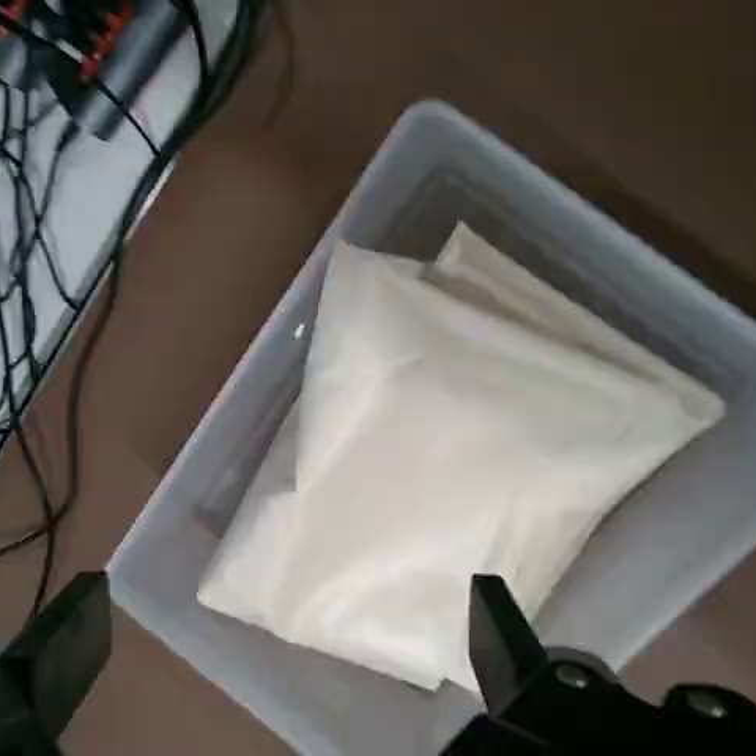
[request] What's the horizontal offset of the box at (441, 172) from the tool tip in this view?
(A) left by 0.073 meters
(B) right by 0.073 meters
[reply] B
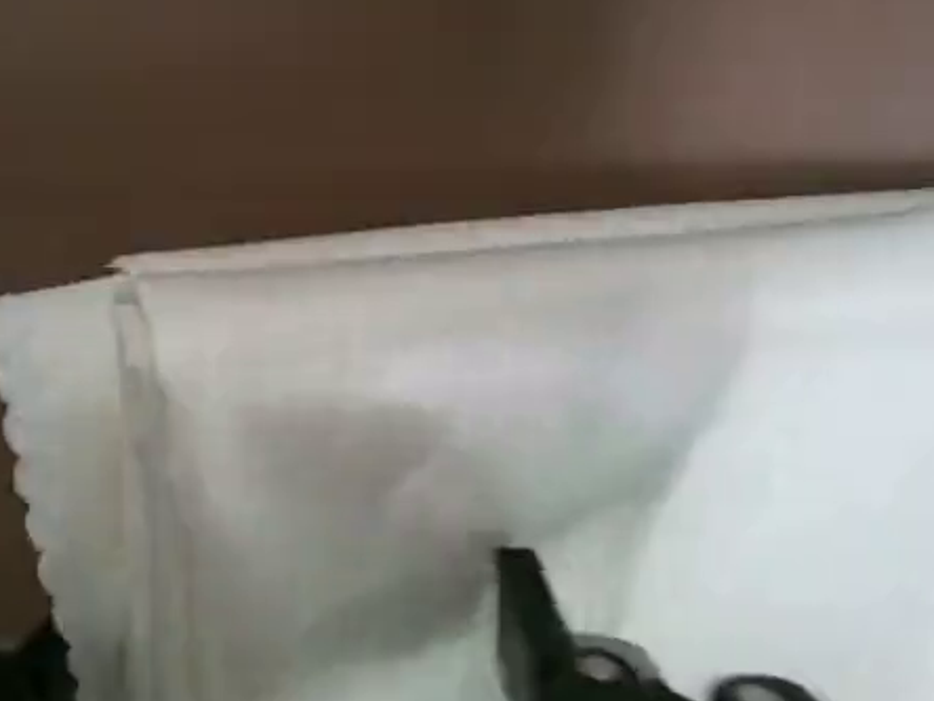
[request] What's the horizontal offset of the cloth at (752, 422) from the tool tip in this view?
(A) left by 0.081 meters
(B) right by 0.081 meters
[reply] B
